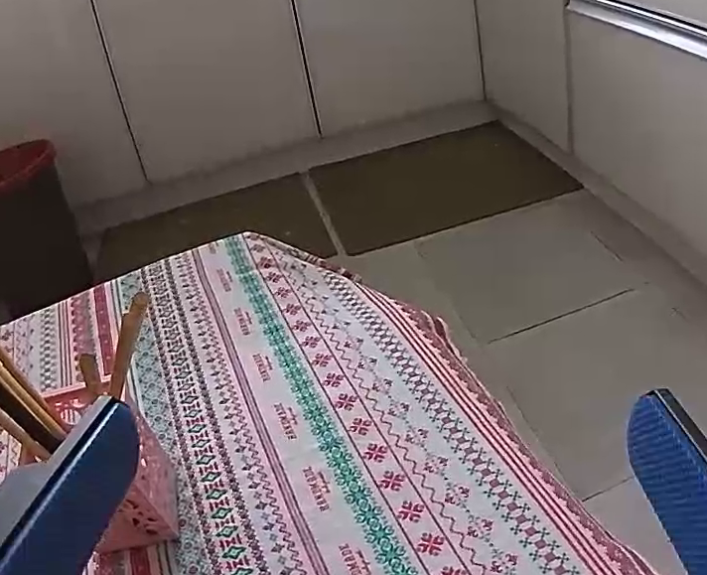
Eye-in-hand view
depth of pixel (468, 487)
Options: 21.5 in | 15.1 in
15.1 in
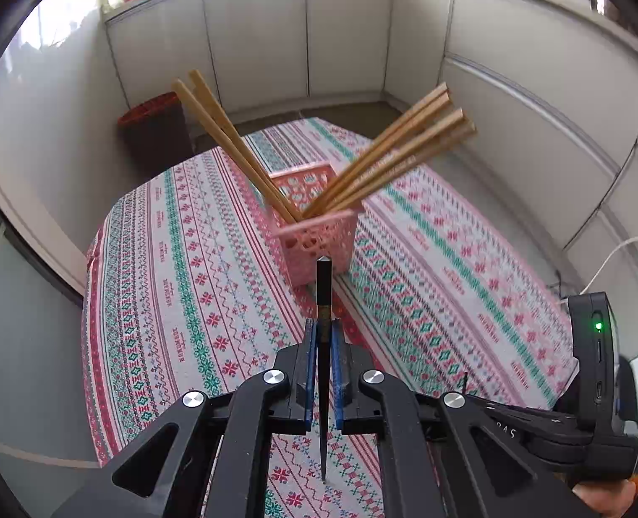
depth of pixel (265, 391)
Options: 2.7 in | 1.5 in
2.7 in
